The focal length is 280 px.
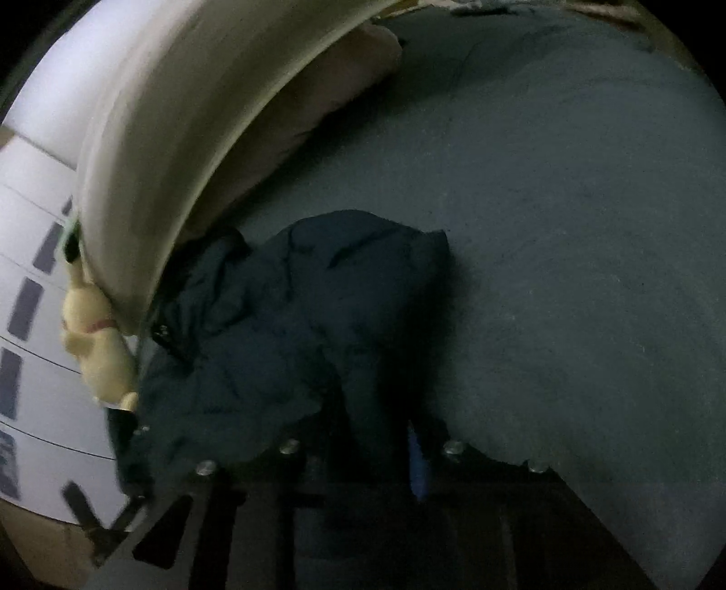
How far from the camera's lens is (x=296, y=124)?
310 mm

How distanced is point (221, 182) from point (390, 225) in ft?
1.131

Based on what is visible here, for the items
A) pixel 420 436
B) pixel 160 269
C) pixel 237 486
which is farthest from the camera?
pixel 160 269

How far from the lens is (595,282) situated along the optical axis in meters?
0.093

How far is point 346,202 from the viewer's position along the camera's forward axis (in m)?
0.218

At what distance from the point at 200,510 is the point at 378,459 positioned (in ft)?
0.239

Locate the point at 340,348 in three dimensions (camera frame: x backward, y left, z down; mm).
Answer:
(-129, 14, 15)

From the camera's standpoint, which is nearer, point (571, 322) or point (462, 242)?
point (571, 322)

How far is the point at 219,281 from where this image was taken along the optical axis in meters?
0.253

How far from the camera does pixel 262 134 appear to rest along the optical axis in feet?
0.995

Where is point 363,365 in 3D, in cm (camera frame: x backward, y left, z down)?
(-12.0, 0.3, 2.2)

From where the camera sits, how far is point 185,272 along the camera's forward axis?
1.428 ft

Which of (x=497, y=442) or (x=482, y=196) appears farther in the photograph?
(x=482, y=196)

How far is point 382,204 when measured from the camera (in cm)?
19.1

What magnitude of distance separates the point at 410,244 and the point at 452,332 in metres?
0.049

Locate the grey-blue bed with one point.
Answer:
(566, 226)

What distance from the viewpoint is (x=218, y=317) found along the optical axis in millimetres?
223

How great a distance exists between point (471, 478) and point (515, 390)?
2.00 inches
